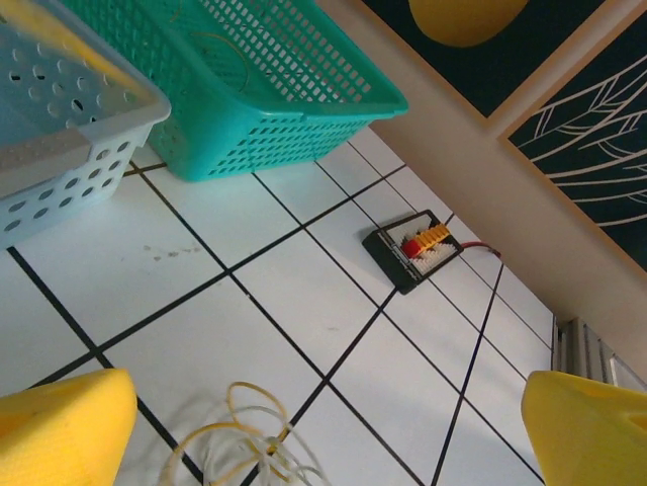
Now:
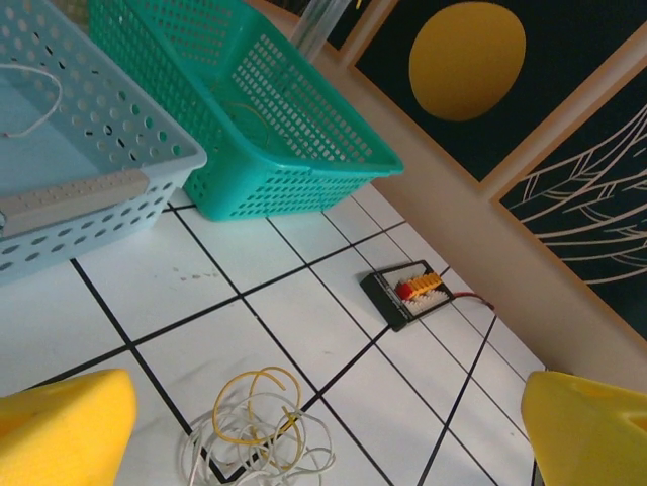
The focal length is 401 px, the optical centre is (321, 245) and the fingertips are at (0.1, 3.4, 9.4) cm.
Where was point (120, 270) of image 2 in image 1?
[76, 256]
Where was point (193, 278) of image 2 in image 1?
[170, 257]
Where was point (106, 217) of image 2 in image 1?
[44, 193]
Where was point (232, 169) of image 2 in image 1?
[206, 119]
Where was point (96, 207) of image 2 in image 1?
[23, 185]
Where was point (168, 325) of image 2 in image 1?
[143, 319]
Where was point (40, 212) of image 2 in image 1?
out of view
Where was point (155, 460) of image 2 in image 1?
out of view
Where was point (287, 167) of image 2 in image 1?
[274, 114]
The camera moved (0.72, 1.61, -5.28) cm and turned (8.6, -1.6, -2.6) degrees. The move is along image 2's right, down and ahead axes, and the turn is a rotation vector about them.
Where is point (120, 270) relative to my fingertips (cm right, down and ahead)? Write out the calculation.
In image 1: (76, 256)
Lens distortion: small
Corrected for the turn = (76, 256) rotated by (-8.6, 1.6, 2.6) degrees = (86, 305)
Shift in y = 305 − 270 = 35 px
Pixels from centre = 305 − 245 = 60 px
Depth = (focal length × move down − pixels from centre × move ahead) / shift = (401 × 1.61 − 60 × (-5.28)) / 35 = (645.61 − (-316.8)) / 35 = 962.41 / 35 = 27.5 cm
Right of the camera = (x − centre x) × depth / focal length = (120 − 321) × 27.5 / 401 = -13.8 cm
Down from the camera = (y − centre y) × depth / focal length = (270 − 245) × 27.5 / 401 = 1.7 cm
Offset = (right, down, depth) − fingertips = (-13.8, 1.7, 27.5) − (0.1, 3.4, 9.4) = (-13.9, -1.7, 18.1) cm
Between the fingers? no
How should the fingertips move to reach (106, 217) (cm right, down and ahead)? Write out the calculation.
In image 1: (44, 193)
Lens distortion: small
Corrected for the turn = (44, 193) rotated by (-8.6, 1.6, 2.6) degrees = (64, 242)
Shift in x = 64 − 106 = -42 px
Pixels from centre = 64 − 321 = -257 px
Depth = (focal length × move right − pixels from centre × move ahead) / shift = (401 × 0.72 − (-257) × (-5.28)) / (-42) = (288.72 − 1356.96) / (-42) = -1068.24 / (-42) = 25.4 cm
Right of the camera = (x − centre x) × depth / focal length = (106 − 321) × 25.4 / 401 = -13.6 cm
Down from the camera = (y − centre y) × depth / focal length = (217 − 245) × 25.4 / 401 = -1.8 cm
Offset = (right, down, depth) − fingertips = (-13.6, -1.8, 25.4) − (0.1, 3.4, 9.4) = (-13.7, -5.2, 16.0) cm
Between the fingers? no
